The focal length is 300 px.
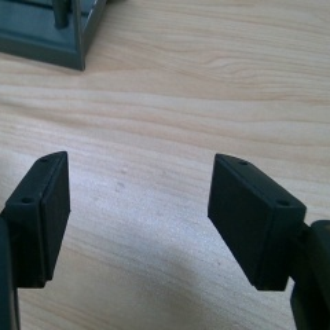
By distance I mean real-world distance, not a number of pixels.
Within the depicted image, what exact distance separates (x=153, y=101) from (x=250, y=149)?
5.9 cm

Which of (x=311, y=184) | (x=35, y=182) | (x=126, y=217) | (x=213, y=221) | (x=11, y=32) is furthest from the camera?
(x=11, y=32)

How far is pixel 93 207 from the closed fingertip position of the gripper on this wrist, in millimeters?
35

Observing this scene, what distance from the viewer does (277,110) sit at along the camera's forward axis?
18.0 centimetres

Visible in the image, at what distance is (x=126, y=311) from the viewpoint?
0.371 ft

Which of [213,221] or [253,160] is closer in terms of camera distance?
[213,221]

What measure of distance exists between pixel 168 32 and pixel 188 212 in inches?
5.41

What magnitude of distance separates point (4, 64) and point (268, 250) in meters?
0.187

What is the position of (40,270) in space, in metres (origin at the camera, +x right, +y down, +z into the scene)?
(-0.030, 0.025, 0.068)

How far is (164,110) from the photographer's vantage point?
172mm

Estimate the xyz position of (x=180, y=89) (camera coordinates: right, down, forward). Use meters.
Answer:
(0.009, -0.045, 0.182)

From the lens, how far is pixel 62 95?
0.171m

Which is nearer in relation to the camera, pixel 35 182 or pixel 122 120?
pixel 35 182

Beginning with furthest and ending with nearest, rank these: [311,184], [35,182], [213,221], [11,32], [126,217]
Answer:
[11,32]
[311,184]
[126,217]
[213,221]
[35,182]

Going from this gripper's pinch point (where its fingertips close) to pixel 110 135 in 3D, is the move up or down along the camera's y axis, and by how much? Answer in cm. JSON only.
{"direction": "up", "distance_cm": 2.2}

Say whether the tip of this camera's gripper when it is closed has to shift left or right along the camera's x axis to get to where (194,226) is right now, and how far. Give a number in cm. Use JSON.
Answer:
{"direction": "right", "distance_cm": 2.3}

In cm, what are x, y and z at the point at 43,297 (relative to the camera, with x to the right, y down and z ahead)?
(-4.8, 5.2, 11.1)

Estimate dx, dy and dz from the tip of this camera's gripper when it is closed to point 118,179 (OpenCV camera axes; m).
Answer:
(-0.012, 0.001, 0.032)

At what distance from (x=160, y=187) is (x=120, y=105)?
0.057 meters

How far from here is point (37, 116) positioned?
16.0 cm

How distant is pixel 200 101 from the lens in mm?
178

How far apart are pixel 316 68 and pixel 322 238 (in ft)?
0.548

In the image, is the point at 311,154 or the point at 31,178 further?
the point at 311,154

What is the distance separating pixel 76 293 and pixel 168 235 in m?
0.045

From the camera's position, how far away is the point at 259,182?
3.38 inches

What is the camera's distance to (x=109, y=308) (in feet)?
0.369

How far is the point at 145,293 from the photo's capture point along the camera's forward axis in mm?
117
